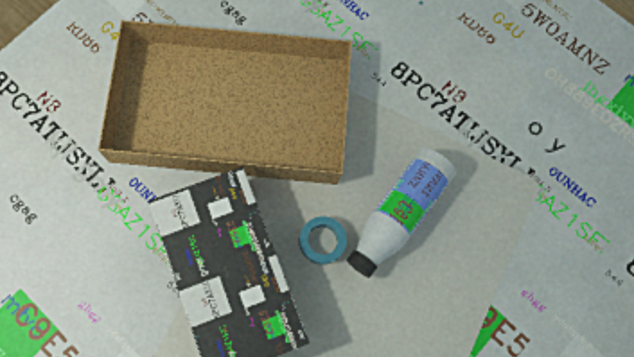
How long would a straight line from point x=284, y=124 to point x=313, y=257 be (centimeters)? 15.6
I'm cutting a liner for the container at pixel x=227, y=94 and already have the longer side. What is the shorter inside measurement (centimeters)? 14.9
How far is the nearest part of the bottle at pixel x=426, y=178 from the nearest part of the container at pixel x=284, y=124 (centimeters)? 4.9
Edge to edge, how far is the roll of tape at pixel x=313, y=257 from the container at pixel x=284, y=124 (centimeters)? 4.0
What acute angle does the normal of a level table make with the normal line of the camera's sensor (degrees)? 15
